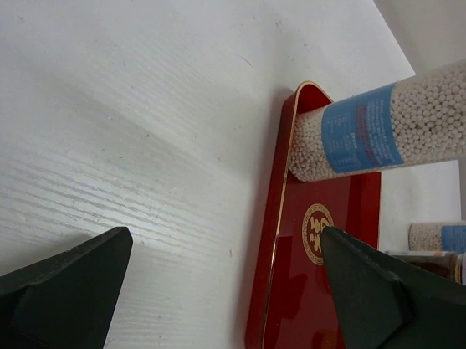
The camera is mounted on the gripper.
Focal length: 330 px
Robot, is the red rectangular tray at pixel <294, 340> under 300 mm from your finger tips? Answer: Yes
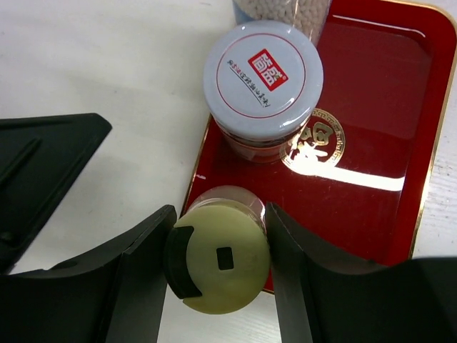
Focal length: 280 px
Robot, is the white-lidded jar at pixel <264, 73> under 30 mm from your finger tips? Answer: No
